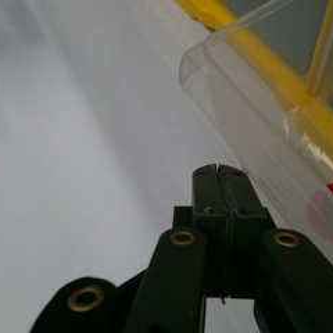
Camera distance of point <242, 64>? Roughly 22 centimeters
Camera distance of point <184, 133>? Roughly 22 centimeters
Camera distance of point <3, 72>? Roughly 30 centimeters
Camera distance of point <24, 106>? Roughly 27 centimeters
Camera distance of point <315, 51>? Roughly 15 centimeters
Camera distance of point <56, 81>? Roughly 27 centimeters
